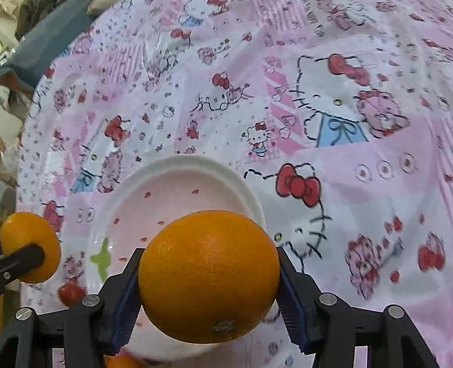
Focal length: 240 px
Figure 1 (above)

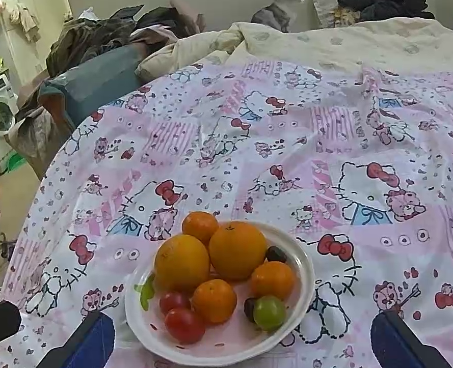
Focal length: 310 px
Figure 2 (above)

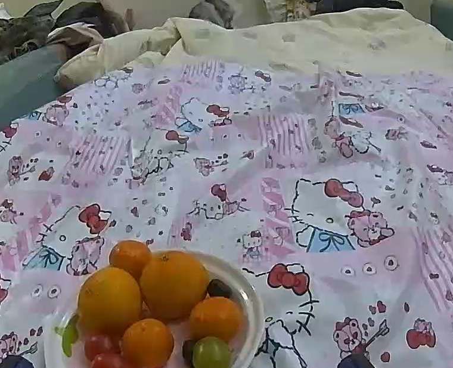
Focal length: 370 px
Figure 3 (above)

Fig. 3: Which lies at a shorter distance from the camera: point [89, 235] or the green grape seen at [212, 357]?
the green grape seen at [212, 357]
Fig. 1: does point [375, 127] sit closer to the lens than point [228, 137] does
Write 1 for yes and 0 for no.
1
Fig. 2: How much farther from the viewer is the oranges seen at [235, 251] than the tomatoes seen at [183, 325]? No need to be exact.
About 0.05m.
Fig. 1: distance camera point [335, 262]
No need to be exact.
The camera is 0.17m from point [335, 262].
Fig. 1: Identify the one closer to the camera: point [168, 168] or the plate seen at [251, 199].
It looks like the plate seen at [251, 199] is nearer.
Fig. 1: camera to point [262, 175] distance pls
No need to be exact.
Its depth is about 0.23m.
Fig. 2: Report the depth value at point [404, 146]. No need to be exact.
I'd say 0.44m.
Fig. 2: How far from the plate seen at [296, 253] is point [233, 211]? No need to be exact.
0.11m or so.
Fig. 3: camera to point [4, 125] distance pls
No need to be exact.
Approximately 0.58m.
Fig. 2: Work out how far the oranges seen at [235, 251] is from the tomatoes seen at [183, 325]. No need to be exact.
I get 0.09m.
